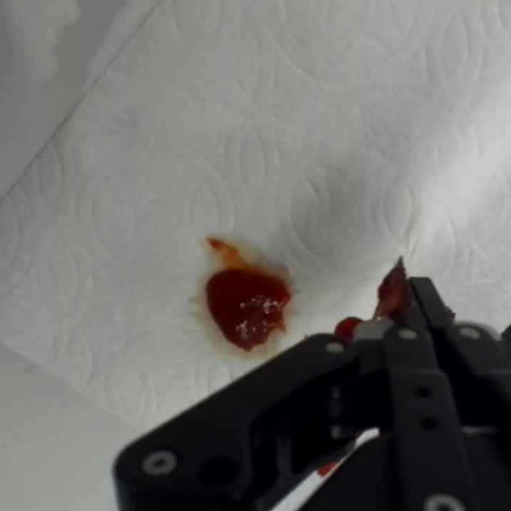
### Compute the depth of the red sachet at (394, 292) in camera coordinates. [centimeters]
15.4 centimeters

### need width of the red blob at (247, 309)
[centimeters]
3.6 centimeters

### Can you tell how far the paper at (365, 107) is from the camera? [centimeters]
19.0 centimeters

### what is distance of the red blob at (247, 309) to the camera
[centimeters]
20.7 centimeters

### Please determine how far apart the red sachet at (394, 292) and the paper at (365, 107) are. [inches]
2.9 inches

